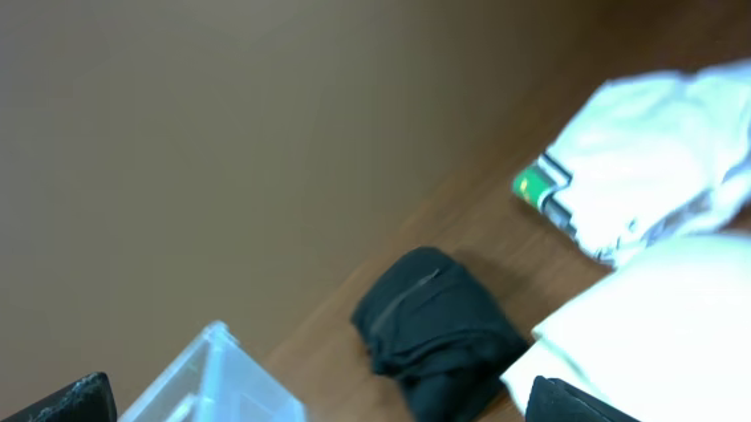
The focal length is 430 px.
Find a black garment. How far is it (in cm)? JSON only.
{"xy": [443, 340], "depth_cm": 29.4}
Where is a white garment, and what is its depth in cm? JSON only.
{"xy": [649, 343], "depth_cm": 19.7}
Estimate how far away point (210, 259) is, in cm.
60.3
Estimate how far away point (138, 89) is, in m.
0.517
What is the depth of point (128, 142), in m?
0.538
